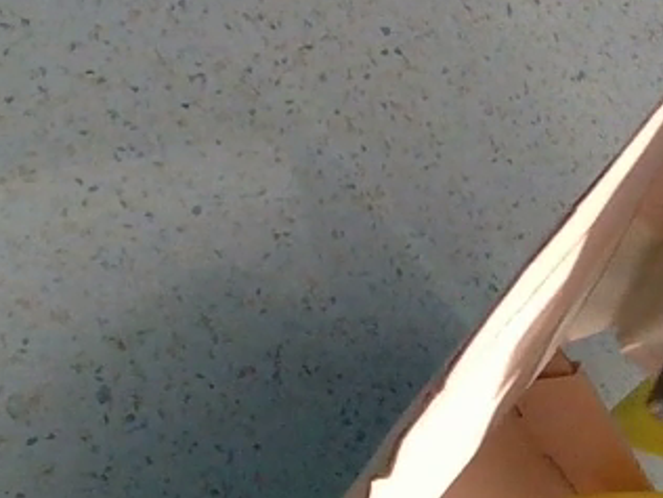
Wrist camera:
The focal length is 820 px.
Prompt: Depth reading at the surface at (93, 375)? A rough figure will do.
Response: 227 mm.

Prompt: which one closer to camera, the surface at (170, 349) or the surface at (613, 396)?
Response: The surface at (170, 349).

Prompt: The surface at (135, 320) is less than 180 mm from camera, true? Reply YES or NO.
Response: NO.

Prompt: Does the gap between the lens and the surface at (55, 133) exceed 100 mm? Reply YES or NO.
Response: YES.

